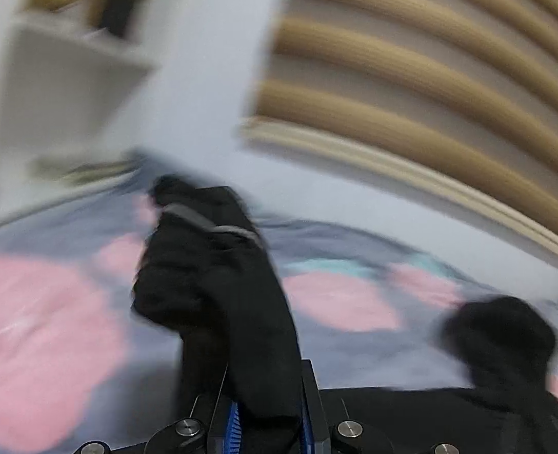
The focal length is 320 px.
- viewer distance to the point at (473,355) (mm): 443
- the floral blanket at (23,343) depth (mm): 239
- distance from camera to the point at (254,347) (mm): 92
- lens-to-point at (143,93) distance (mm): 885
